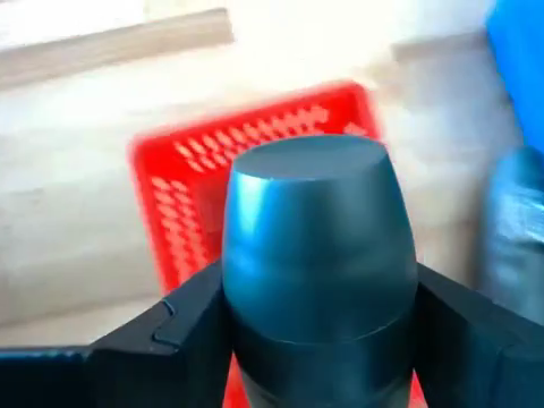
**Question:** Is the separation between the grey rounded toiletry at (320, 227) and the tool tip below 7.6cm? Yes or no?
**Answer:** yes

